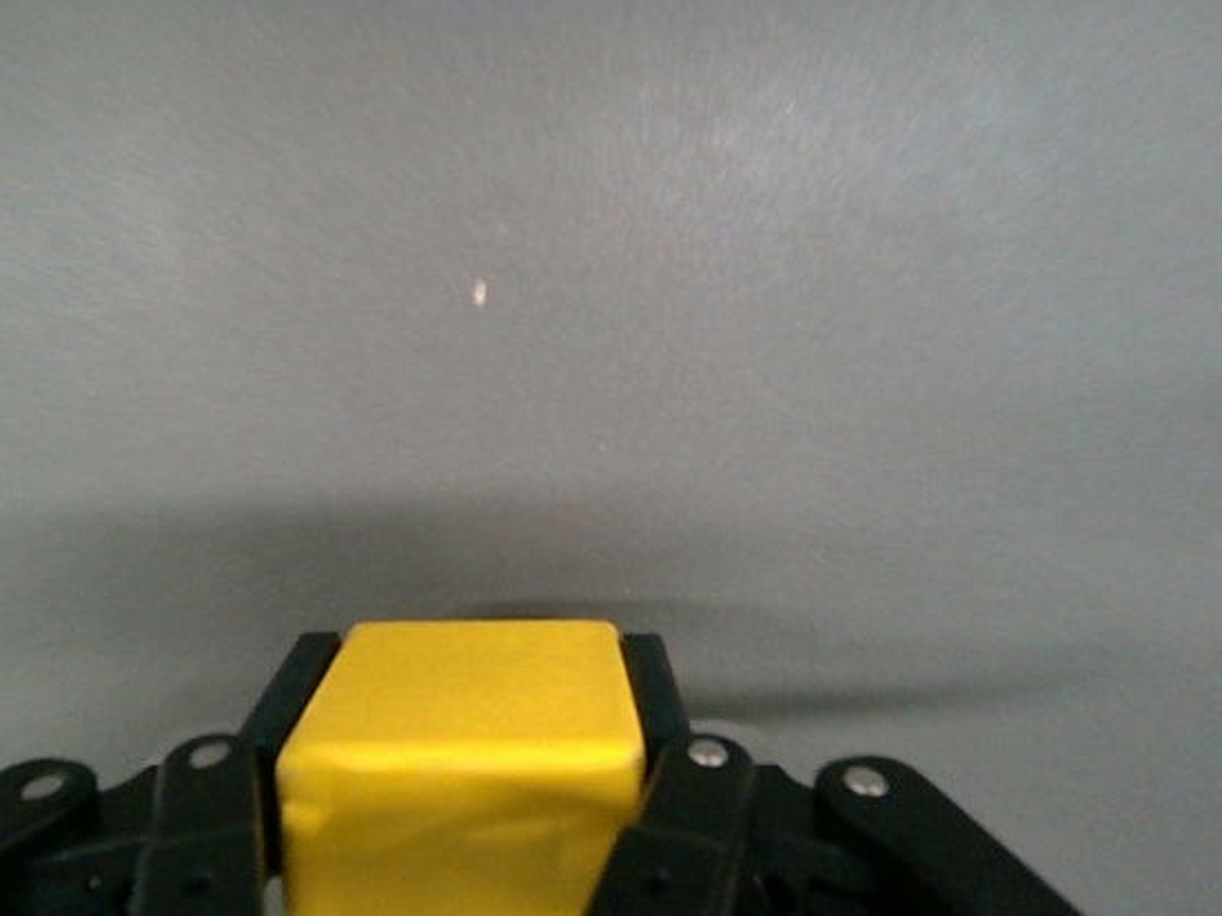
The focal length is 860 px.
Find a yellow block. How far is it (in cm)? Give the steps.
Position in the image: (460, 766)
Edge pixels: (278, 768), (642, 768)
Apparent size = 642 - 278 = 364 px
True size ~ 4.9 cm
Depth = focal length * true size / apparent size = 860 * 4.9 / 364 = 11.6 cm
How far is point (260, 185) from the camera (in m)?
0.18
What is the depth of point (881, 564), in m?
0.18
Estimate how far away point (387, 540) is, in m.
0.19
